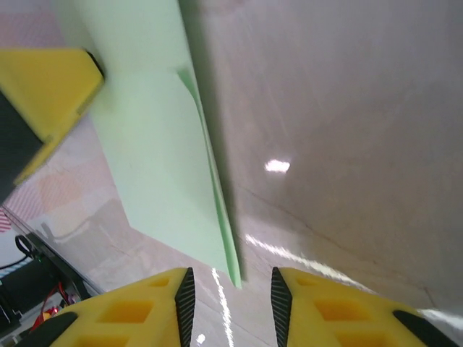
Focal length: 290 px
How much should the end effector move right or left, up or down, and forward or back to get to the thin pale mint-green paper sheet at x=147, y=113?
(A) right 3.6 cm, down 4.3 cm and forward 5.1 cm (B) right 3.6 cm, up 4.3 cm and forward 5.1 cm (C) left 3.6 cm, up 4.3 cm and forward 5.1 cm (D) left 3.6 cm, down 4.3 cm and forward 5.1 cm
(C) left 3.6 cm, up 4.3 cm and forward 5.1 cm
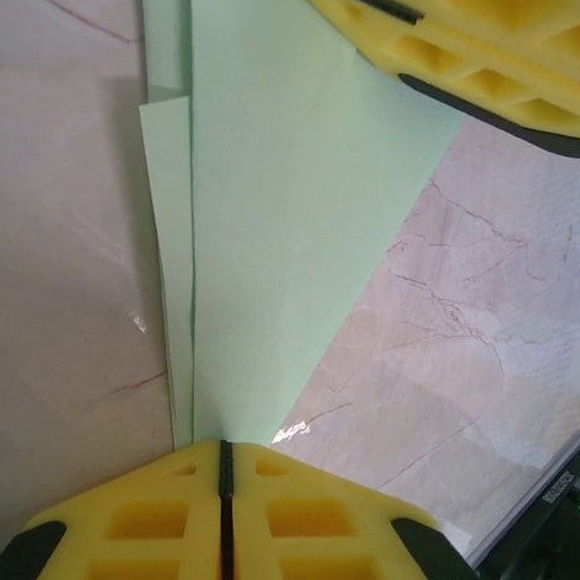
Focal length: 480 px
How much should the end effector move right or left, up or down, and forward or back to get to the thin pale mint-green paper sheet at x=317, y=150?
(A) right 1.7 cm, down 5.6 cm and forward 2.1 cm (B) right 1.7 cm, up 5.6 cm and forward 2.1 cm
(B) right 1.7 cm, up 5.6 cm and forward 2.1 cm
